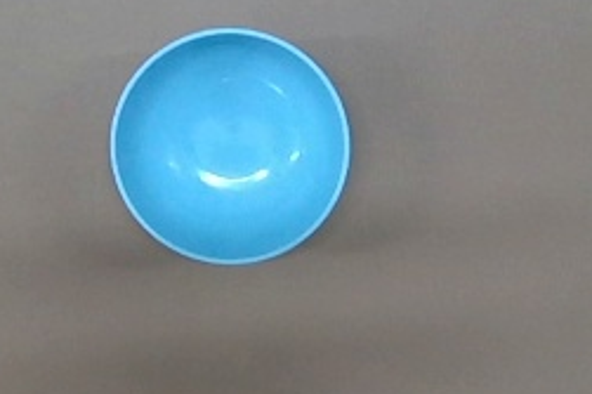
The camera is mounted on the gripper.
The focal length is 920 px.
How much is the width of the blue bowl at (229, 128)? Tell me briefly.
5.3 inches, roughly.
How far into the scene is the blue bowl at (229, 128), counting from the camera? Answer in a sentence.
The camera is 21.6 inches from the blue bowl at (229, 128).
